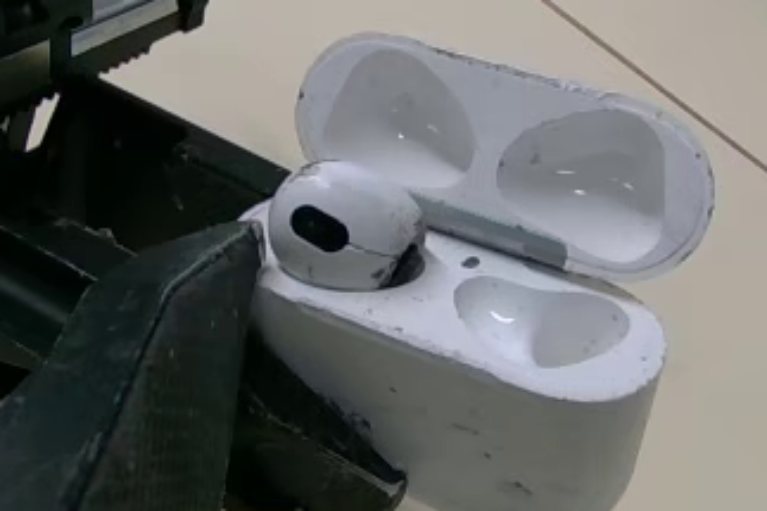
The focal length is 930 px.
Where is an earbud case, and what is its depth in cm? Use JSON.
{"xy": [499, 374], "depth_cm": 9.1}
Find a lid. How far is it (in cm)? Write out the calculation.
Position in the image: (563, 174)
Endpoints: (297, 105), (711, 213)
Size in the image = √((711 - 297)² + (213 - 105)²) = 428 px
Real size ≈ 5.3 cm
Distance from the camera = focal length · real size / size in the image = 930 · 5.3 / 428 = 11.5 cm
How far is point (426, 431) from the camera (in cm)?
9.7
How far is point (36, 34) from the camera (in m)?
0.134
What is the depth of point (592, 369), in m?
0.093
